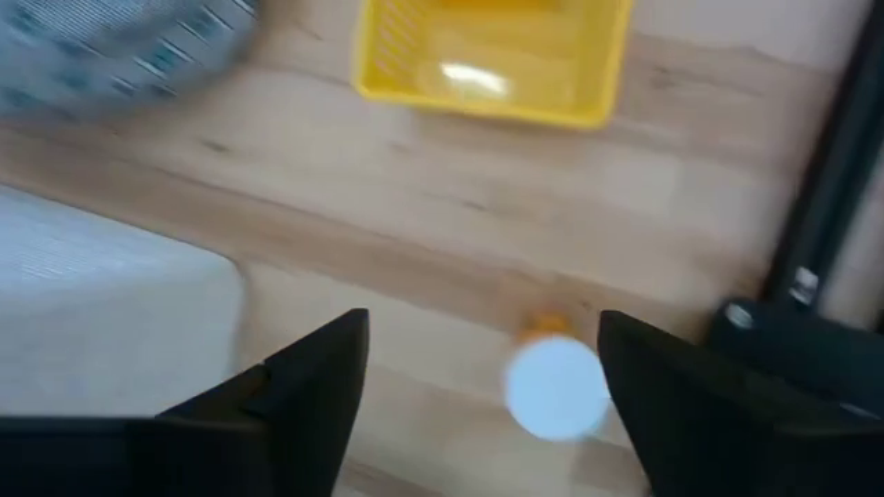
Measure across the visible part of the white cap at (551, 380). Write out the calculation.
Real size ≈ 4.5 cm
Edge pixels: (539, 339), (570, 440)
Size in the image = sqrt((570 - 539)^2 + (440 - 339)^2) = 106 px
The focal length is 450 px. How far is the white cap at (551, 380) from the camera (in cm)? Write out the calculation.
Distance = focal length * real size / size in the image = 450 * 4.5 / 106 = 19.1 cm
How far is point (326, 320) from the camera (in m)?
0.283
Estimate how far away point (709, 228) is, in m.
0.237
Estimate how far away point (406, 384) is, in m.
0.277
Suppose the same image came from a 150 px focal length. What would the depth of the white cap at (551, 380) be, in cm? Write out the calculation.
Distance = focal length * real size / size in the image = 150 * 4.5 / 106 = 6.4 cm
